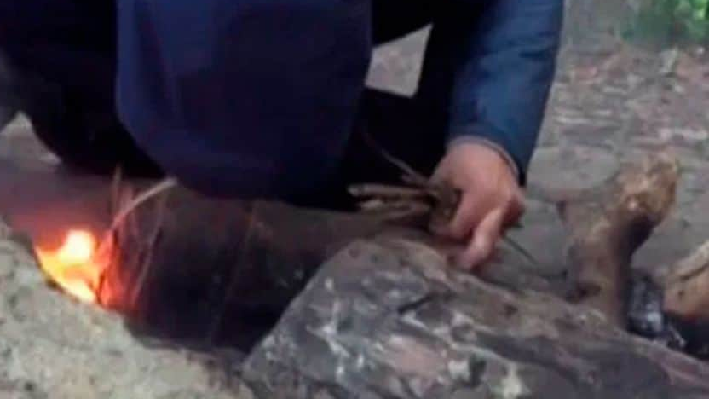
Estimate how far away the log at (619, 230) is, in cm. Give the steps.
Edges: (667, 153), (603, 314)
Physical size ≈ 16.0 cm
Size in the image = sqrt((667 - 603)^2 + (314 - 153)^2) = 173 px
Focal length ≈ 2010 px
Distance = focal length * physical size / size in the image = 2010 * 16.0 / 173 = 185.9 cm
